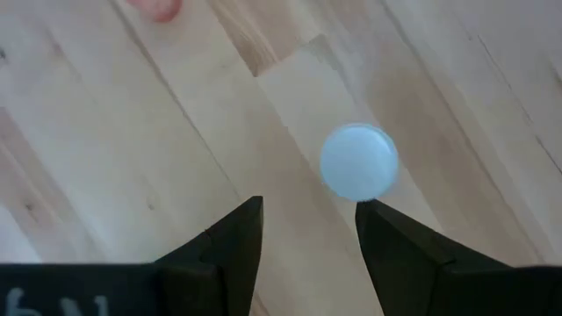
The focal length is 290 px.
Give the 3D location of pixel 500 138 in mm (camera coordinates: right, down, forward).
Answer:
(115, -11, 148)

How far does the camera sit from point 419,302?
0.212ft

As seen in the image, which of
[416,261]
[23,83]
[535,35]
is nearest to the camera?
[416,261]

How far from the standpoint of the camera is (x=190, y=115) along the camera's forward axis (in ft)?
0.53

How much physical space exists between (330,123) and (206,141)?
0.07 meters

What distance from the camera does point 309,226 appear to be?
0.533 ft

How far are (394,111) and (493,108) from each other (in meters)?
0.05

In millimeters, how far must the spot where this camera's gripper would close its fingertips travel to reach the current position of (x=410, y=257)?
46

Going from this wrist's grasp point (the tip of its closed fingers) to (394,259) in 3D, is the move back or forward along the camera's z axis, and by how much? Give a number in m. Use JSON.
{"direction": "back", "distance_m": 0.034}

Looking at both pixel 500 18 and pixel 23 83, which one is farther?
pixel 23 83

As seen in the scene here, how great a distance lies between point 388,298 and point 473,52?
13.5cm

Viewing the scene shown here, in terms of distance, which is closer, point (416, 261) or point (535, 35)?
point (416, 261)

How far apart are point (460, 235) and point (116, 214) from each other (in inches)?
7.89

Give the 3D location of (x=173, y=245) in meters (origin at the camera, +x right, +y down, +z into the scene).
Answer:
(-0.066, 0.052, 0.171)

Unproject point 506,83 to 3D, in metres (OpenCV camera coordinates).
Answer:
(0.116, -0.039, 0.146)

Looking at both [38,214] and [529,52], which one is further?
[38,214]

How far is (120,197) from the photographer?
17.1 cm

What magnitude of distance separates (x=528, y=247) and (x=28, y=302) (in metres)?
0.20

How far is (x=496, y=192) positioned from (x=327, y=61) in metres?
0.12

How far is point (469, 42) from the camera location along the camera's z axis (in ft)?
0.48

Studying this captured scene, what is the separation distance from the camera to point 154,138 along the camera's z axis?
0.544 feet

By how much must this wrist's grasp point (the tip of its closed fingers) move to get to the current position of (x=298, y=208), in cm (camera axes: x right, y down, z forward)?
(-0.2, 0.9, 5.3)

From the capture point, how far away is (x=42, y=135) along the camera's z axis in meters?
0.17

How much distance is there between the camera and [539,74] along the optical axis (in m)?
0.14

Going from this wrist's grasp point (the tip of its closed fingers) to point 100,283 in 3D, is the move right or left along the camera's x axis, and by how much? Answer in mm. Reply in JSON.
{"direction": "left", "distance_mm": 33}

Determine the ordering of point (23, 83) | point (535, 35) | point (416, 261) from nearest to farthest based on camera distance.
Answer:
point (416, 261), point (535, 35), point (23, 83)

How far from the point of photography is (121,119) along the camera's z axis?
167mm
